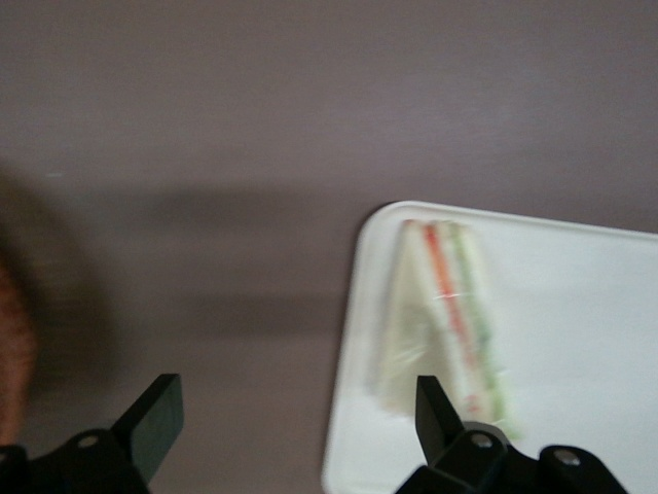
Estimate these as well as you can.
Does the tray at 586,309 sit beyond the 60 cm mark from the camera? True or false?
false
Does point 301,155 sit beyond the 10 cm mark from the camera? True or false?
true
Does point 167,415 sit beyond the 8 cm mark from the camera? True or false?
true
